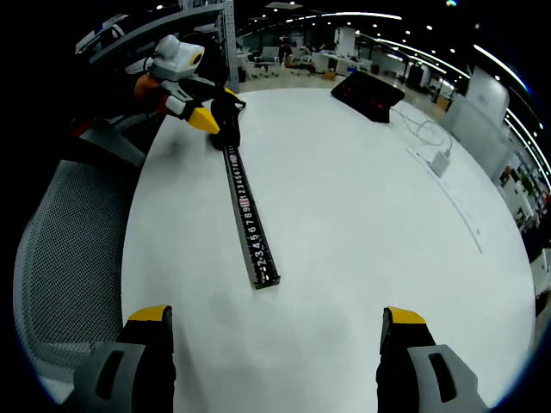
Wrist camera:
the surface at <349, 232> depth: 8.0 in
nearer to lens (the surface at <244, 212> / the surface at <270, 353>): The surface at <270, 353>
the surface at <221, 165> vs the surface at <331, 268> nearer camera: The surface at <331, 268>
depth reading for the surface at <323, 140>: 12.4 in
